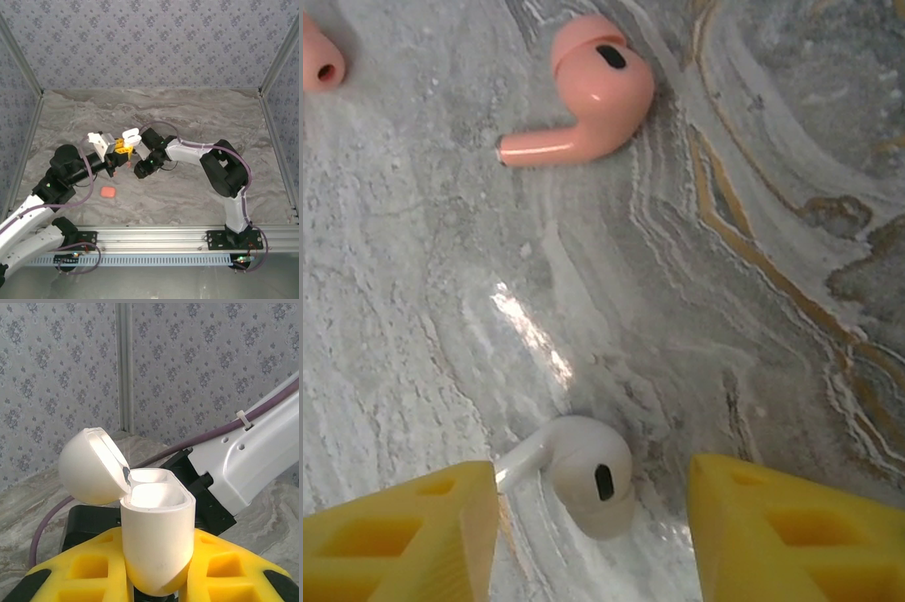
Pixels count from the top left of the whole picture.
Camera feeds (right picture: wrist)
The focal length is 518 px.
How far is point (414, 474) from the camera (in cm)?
12.2
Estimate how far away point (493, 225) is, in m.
0.106
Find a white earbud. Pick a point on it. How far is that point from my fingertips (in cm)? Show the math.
Where the fingertips would meet: pixel (592, 480), depth: about 9.3 cm
White earbud: pixel (587, 476), depth: about 8.7 cm
Forward = object depth - fingertip depth = 8.7 - 9.3 = -0.6 cm
Right of the fingertips: about -0.1 cm
Down from the fingertips: about -0.3 cm
Total distance = sqrt(forward^2 + right^2 + down^2) = sqrt((-0.6)^2 + (-0.1)^2 + (-0.3)^2) = 0.7 cm
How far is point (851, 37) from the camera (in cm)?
7.8
